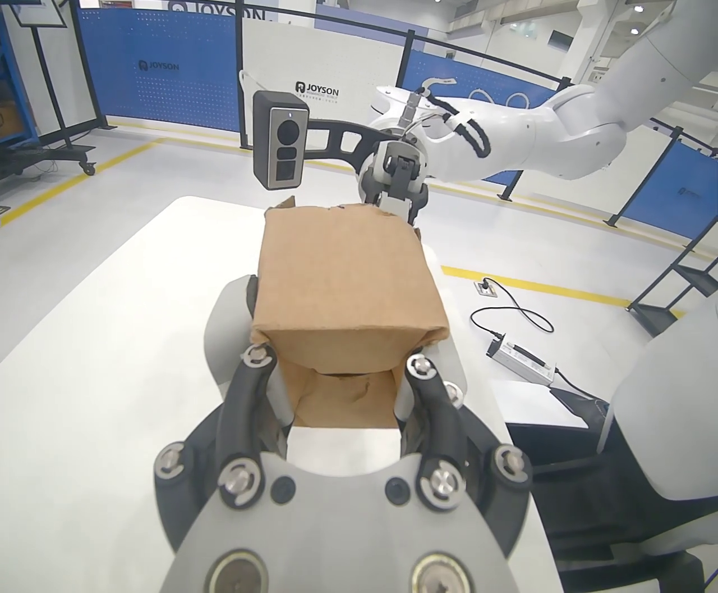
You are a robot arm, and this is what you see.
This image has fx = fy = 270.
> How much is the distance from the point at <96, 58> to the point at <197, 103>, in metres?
1.00 m
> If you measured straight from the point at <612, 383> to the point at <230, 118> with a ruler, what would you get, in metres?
3.60 m
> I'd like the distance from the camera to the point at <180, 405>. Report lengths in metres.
0.27 m
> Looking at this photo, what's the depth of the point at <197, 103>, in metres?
2.51 m
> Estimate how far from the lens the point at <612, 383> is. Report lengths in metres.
1.26 m
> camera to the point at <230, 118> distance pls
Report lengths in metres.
2.59 m
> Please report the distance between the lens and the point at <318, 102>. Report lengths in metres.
2.49 m
